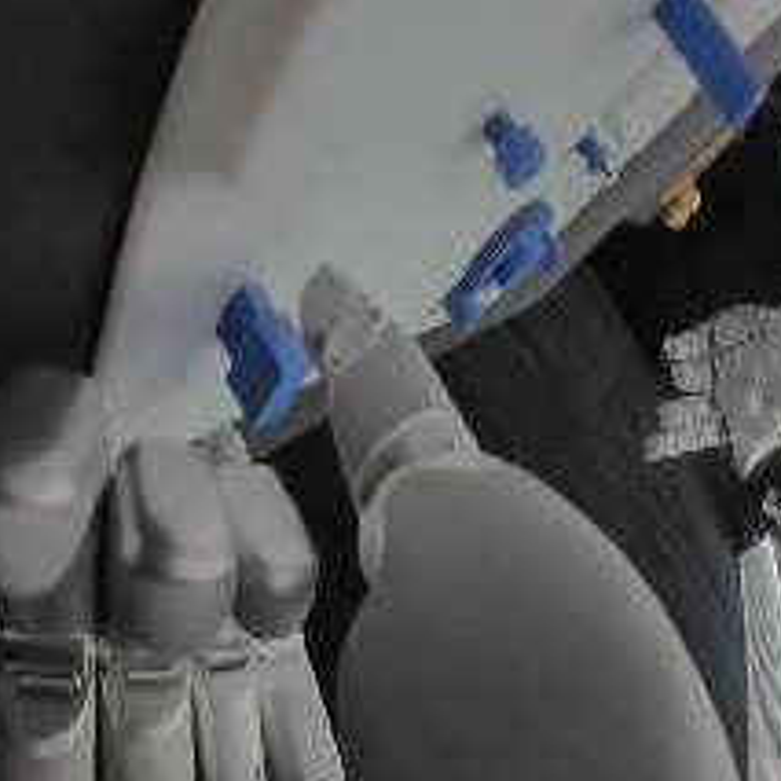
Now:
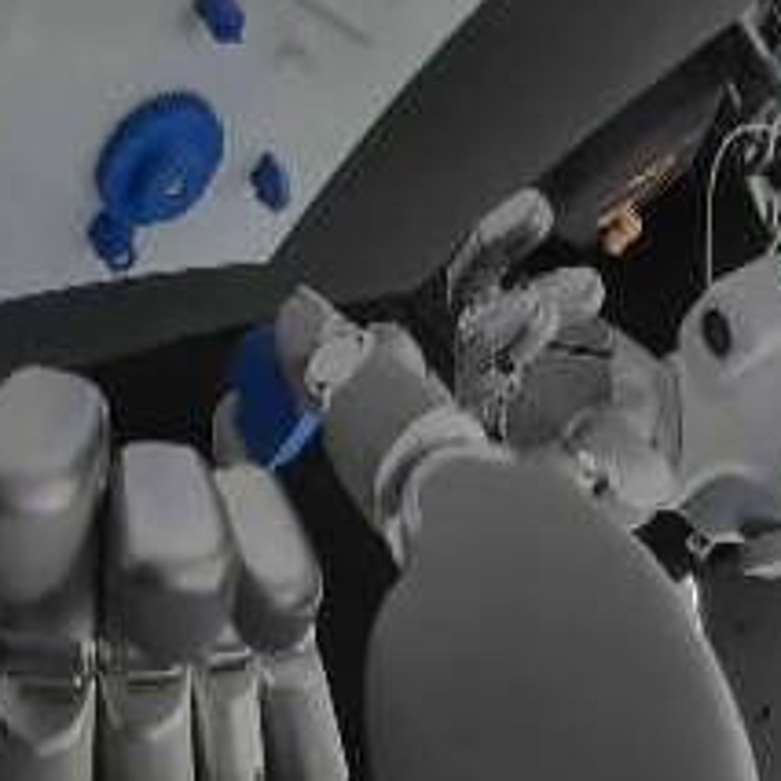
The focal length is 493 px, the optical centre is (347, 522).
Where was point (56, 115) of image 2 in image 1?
[480, 228]
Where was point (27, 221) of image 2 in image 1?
[421, 299]
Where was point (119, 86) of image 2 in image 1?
[513, 207]
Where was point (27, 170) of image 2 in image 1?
[446, 264]
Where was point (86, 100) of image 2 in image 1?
[496, 217]
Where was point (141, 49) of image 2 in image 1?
[535, 184]
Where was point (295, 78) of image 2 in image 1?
[576, 187]
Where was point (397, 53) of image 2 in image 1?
[625, 157]
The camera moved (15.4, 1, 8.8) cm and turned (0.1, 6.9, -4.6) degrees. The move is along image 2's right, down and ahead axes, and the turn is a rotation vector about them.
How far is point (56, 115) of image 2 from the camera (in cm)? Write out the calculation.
In image 1: (480, 228)
Lens distortion: too large to triangulate
Estimated depth ~ 14.0 cm
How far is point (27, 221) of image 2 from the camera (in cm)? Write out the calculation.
In image 1: (421, 299)
Lens distortion: too large to triangulate
Estimated depth ~ 17.1 cm
